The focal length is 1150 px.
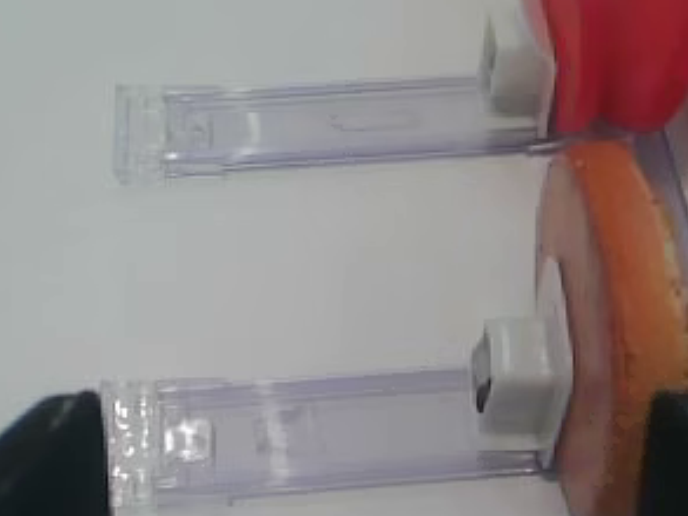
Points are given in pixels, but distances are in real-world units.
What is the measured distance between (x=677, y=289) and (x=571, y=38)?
11.9 cm

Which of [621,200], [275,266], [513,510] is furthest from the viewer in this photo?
[275,266]

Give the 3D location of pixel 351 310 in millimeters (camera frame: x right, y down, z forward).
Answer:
(2, 17, 365)

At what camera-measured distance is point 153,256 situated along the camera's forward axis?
15.02 inches

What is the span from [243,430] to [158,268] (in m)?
0.065

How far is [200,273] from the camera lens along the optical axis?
1.236 feet

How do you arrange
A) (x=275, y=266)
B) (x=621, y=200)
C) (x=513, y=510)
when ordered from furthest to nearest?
1. (x=275, y=266)
2. (x=513, y=510)
3. (x=621, y=200)

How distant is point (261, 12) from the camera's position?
43.6cm

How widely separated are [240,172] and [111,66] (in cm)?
7.2

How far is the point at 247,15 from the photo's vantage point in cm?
43.7

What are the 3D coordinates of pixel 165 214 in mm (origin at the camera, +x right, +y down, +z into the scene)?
(-60, -15, 390)

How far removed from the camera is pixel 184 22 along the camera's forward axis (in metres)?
0.436

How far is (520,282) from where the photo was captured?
1.204ft

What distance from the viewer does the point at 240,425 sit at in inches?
13.69

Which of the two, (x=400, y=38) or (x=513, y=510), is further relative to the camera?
(x=400, y=38)

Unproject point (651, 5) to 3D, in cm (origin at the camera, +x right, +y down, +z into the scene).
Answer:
(9.0, -7.4, 33.2)

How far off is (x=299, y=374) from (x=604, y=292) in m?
0.123

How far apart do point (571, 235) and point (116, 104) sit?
197mm

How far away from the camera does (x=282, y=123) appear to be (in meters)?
0.406

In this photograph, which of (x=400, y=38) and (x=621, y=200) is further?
(x=400, y=38)

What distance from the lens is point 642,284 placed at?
25.4 centimetres

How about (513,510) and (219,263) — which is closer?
(513,510)

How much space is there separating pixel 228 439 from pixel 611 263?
138 millimetres
